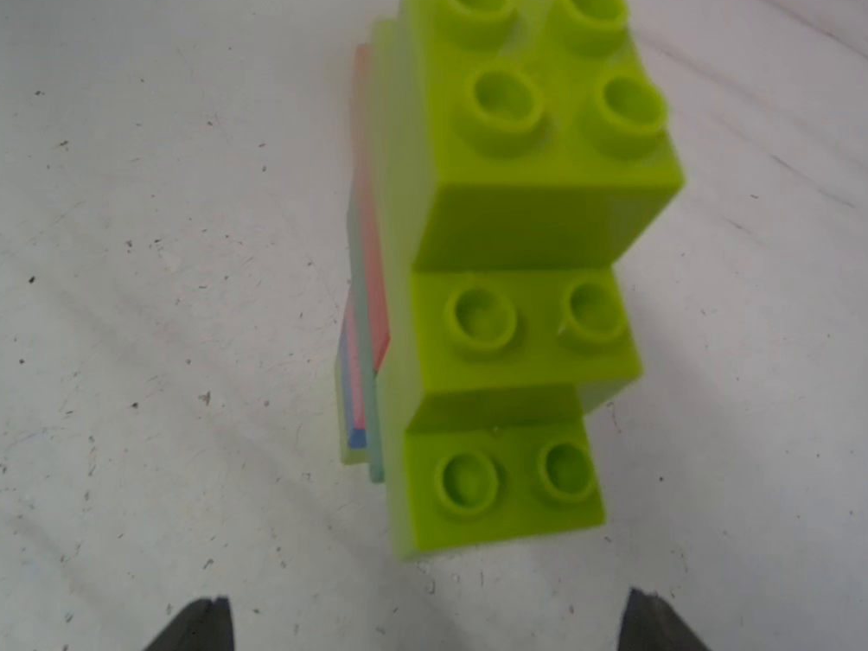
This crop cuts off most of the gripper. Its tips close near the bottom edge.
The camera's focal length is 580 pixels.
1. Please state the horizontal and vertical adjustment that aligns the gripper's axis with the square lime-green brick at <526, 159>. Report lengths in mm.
Right 11 millimetres, up 71 millimetres
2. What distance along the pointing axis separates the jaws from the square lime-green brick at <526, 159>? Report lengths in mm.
6 millimetres
